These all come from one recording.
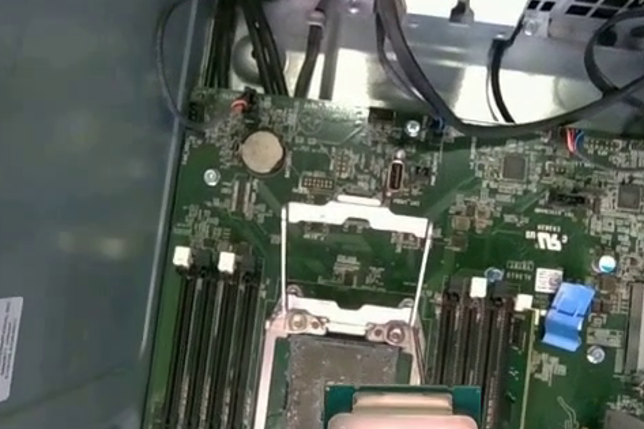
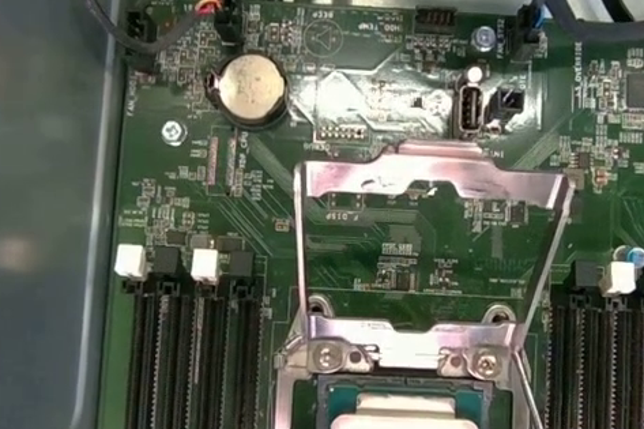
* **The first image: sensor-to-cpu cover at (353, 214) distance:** 10.3 inches
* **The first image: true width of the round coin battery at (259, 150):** 0.8 inches
